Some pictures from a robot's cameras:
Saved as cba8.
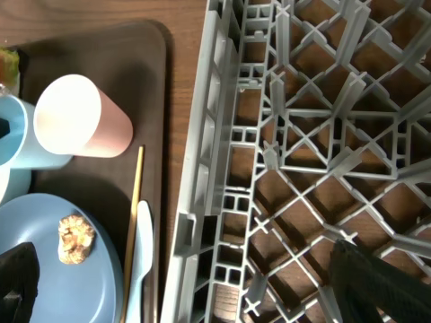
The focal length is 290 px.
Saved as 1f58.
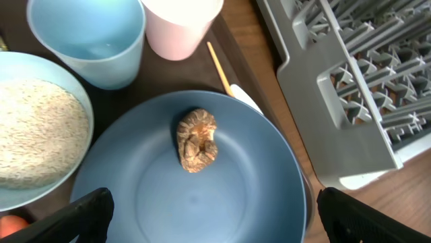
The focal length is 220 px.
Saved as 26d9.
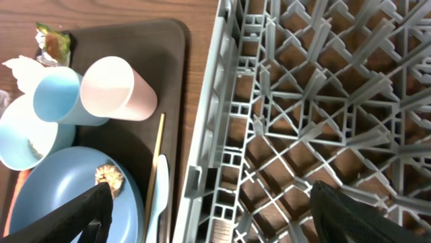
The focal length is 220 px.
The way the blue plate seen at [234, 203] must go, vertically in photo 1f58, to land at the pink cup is up.
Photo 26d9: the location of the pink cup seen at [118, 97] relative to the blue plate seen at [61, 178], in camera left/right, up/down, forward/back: 98mm to the right, 123mm up and 18mm back
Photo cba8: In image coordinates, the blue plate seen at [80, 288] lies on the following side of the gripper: left.
